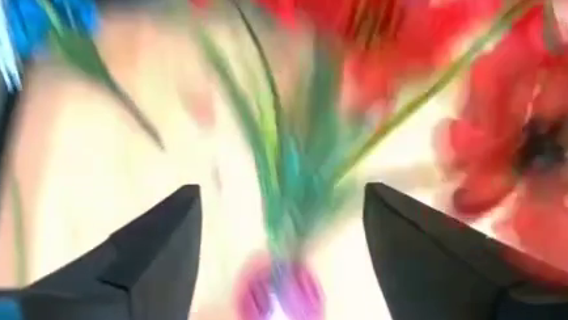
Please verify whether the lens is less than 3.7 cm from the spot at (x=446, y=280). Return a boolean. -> false
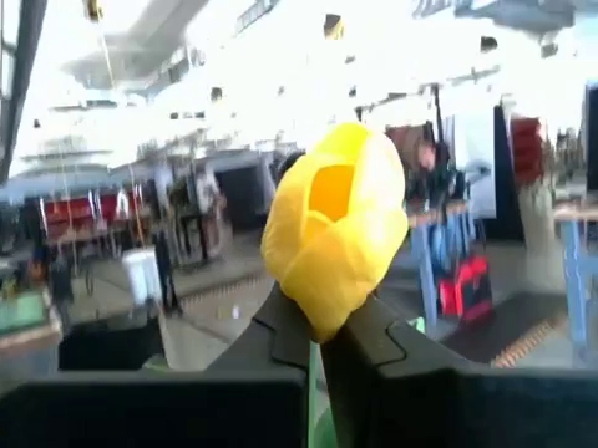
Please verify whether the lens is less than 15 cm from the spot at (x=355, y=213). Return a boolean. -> true
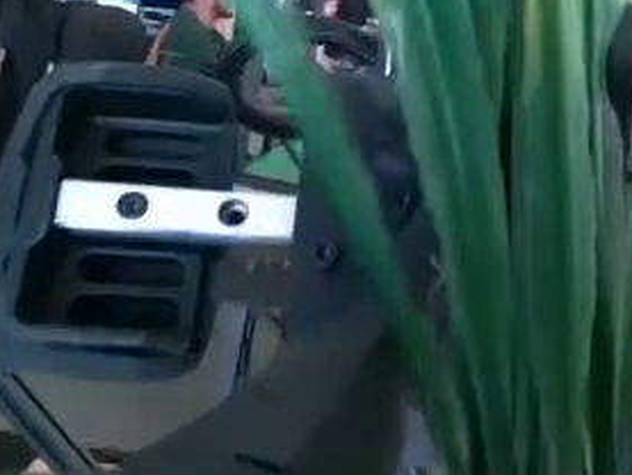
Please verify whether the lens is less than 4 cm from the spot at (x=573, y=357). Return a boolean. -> false
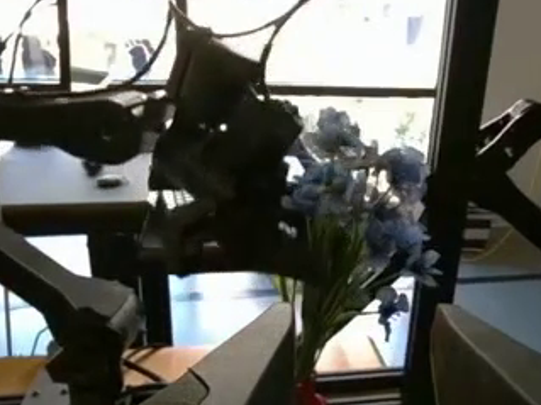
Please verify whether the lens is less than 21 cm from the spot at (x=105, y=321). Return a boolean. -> false
